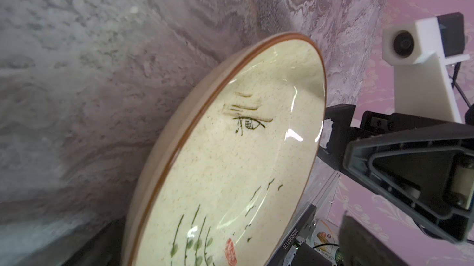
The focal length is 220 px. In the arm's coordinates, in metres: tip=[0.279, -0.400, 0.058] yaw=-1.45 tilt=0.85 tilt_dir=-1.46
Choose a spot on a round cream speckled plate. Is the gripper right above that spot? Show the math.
Round cream speckled plate: at (223, 180)
Where the gripper would land: (178, 185)
Error right in the picture ≈ 0.034 m
Error up in the picture ≈ -0.023 m (measured in the arm's xy plane; from this camera angle, the point appears above the landing spot)
Picture right, in the arm's axes = (cos(yaw), sin(yaw)) = (cos(-1.45), sin(-1.45)) = (0.121, -0.993)
Picture up, in the arm's axes = (-sin(yaw), cos(yaw)) = (0.993, 0.121)
Move = error right × picture right + error up × picture up = 0.034 × (0.121, -0.993) + (-0.023) × (0.993, 0.121) = (-0.019, -0.037) m
Target = tip + move = (0.279, -0.400) + (-0.019, -0.037) = (0.260, -0.437) m
Length of the move = √((-0.019)² + (-0.037)²) = 0.042 m
Lined up (within 0.02 m)? 0.042 ≥ 0.02, so no
